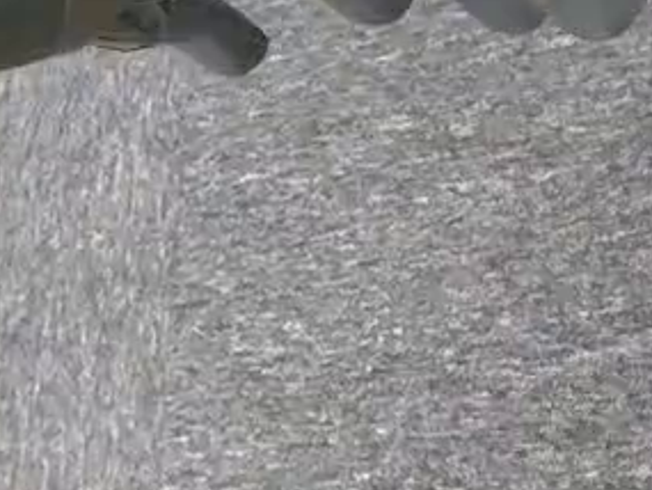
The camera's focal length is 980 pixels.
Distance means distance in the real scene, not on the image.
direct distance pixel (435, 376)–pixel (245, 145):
27.5 cm
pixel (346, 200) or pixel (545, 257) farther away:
Pixel (346, 200)
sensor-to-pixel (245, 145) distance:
83.6 cm
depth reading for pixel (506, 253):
67.5 cm
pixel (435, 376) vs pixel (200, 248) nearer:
Pixel (435, 376)
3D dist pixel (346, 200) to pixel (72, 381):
30.3 cm
